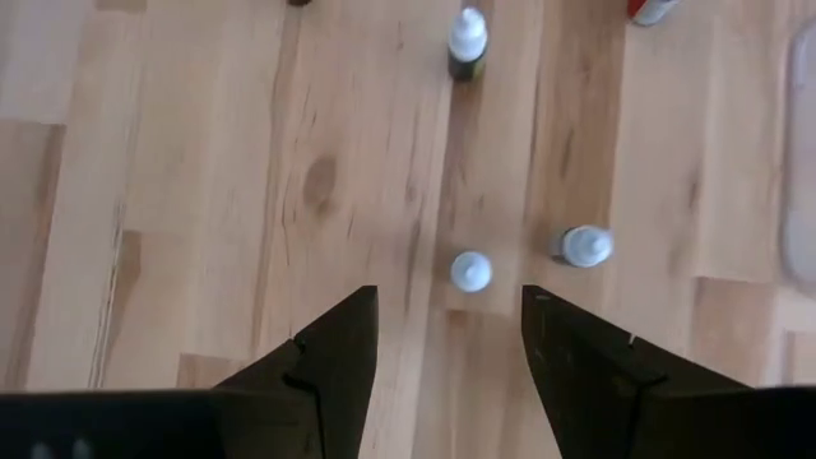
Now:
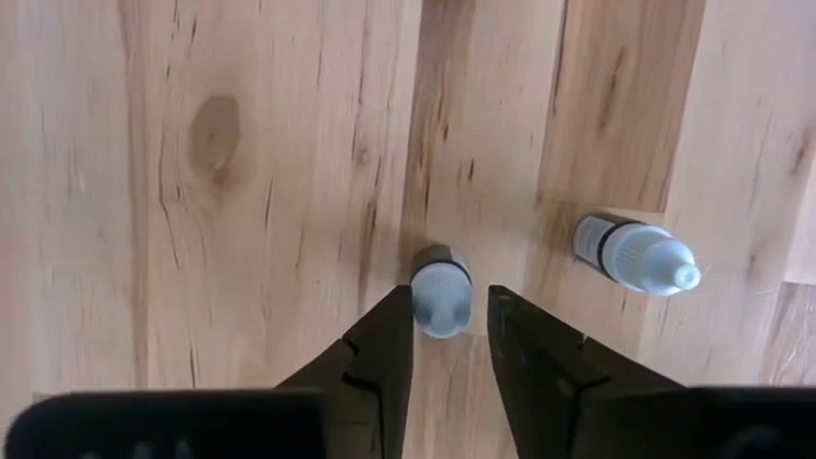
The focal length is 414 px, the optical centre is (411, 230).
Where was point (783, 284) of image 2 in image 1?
[696, 278]
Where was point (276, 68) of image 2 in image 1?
[360, 141]
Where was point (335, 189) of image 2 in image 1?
[394, 214]
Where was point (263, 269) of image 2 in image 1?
[345, 267]
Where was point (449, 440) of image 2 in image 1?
[470, 393]
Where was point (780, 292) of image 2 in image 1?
[695, 283]
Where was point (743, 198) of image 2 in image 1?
[660, 219]
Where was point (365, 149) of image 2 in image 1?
[413, 190]
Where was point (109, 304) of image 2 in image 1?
[240, 290]
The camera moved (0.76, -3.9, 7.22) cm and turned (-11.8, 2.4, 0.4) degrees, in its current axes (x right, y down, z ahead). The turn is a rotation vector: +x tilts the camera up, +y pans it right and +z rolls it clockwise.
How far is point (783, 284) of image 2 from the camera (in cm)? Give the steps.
Match in image 1: (696, 278)
Lens distortion: small
Corrected for the turn = (696, 278) rotated by (11.8, -2.4, -0.4) degrees = (671, 190)
Parallax in x = 671 - 783 = -112 px
Pixels from centre = 671 - 411 = 260 px
Depth = (focal length * move right - pixels from centre * move ahead) / parallax = (414 * 0.76 - 260 * 7.22) / (-112) = (314.64 - 1877.2) / (-112) = -1562.56 / (-112) = 14.0 cm
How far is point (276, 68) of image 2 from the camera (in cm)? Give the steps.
Match in image 1: (360, 141)
Lens distortion: small
Corrected for the turn = (360, 141) rotated by (11.8, -2.4, -0.4) degrees = (337, 46)
Parallax in x = 337 - 276 = 61 px
Pixels from centre = 337 - 411 = -74 px
Depth = (focal length * move right - pixels from centre * move ahead) / parallax = (414 * 0.76 - (-74) * 7.22) / 61 = (314.64 - (-534.28)) / 61 = 848.92 / 61 = 13.9 cm
